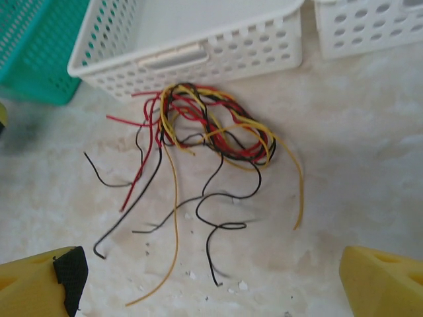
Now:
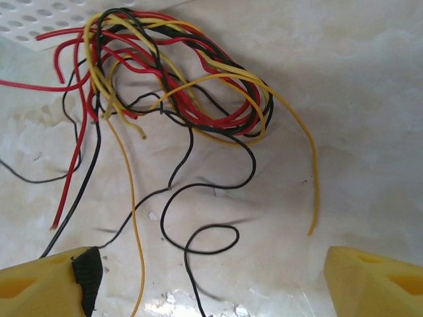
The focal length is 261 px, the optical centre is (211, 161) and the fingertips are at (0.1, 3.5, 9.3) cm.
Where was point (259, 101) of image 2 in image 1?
[267, 142]
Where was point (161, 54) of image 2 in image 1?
[208, 111]
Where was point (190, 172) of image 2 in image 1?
[217, 186]
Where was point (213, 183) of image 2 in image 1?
[232, 194]
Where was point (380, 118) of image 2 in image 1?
[344, 159]
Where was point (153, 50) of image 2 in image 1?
[203, 108]
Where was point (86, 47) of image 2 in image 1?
[161, 102]
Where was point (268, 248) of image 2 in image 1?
[266, 241]
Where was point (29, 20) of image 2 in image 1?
[128, 85]
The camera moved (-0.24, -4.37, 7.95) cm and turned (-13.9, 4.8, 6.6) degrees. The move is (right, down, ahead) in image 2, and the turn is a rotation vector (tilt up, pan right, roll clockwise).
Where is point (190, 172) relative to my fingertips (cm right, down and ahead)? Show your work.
Match in image 1: (217, 186)
Lens distortion: small
With the camera's turn undone = (217, 186) rotated by (13.9, -4.8, -6.6) degrees = (194, 123)
Shift in y = 123 - 172 = -49 px
Pixels from centre = 123 - 161 = -38 px
Depth = (focal length · move down - pixels from centre · move ahead) / shift = (261 · (-4.37) - (-38) · 7.95) / (-49) = (-1140.57 - (-302.1)) / (-49) = -838.47 / (-49) = 17.1 cm
Right of the camera = (x - centre x) · depth / focal length = (190 - 211) · 17.1 / 261 = -1.4 cm
Down from the camera = (y - centre y) · depth / focal length = (172 - 161) · 17.1 / 261 = 0.7 cm
Offset = (right, down, depth) - fingertips = (-1.4, 0.7, 17.1) - (0.1, 3.5, 9.3) = (-1.5, -2.8, 7.8) cm
Would closing now pinch that exact spot? no
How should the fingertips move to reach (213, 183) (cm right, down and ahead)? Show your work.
Match in image 1: (232, 194)
Lens distortion: small
With the camera's turn undone = (232, 194) rotated by (13.9, -4.8, -6.6) degrees = (210, 129)
Shift in y = 129 - 183 = -54 px
Pixels from centre = 129 - 161 = -32 px
Depth = (focal length · move down - pixels from centre · move ahead) / shift = (261 · (-4.37) - (-32) · 7.95) / (-54) = (-1140.57 - (-254.4)) / (-54) = -886.17 / (-54) = 16.4 cm
Right of the camera = (x - centre x) · depth / focal length = (213 - 211) · 16.4 / 261 = 0.1 cm
Down from the camera = (y - centre y) · depth / focal length = (183 - 161) · 16.4 / 261 = 1.4 cm
Offset = (right, down, depth) - fingertips = (0.1, 1.4, 16.4) - (0.1, 3.5, 9.3) = (0.0, -2.1, 7.1) cm
Would closing now pinch that exact spot? no
